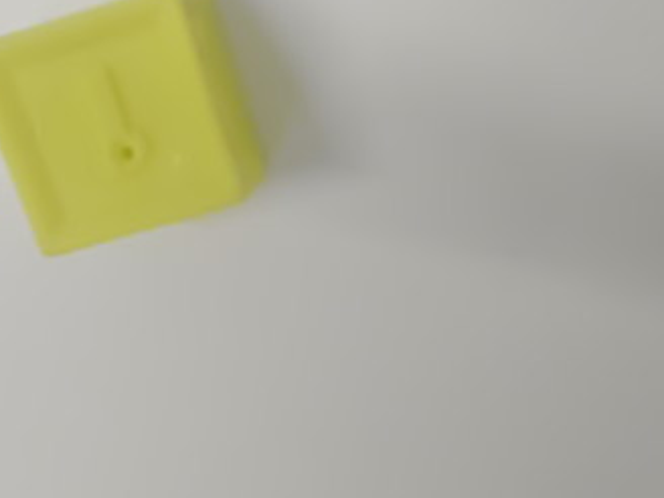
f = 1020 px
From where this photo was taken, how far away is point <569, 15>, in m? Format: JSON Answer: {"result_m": 0.295}
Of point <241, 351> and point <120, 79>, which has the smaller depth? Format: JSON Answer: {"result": "point <120, 79>"}
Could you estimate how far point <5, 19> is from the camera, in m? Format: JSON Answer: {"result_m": 0.301}
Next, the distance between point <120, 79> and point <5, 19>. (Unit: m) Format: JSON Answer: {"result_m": 0.066}
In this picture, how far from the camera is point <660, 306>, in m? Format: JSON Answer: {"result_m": 0.313}
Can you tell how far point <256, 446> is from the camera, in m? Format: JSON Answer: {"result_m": 0.327}
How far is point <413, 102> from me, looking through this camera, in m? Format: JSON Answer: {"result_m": 0.302}
